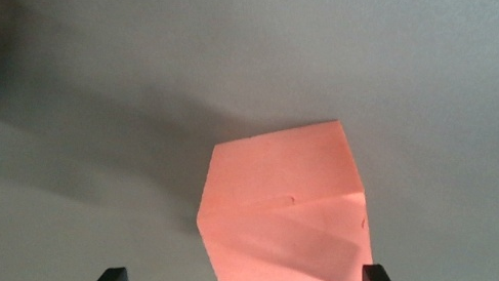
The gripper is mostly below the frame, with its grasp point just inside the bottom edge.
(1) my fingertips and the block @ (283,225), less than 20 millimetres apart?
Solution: No
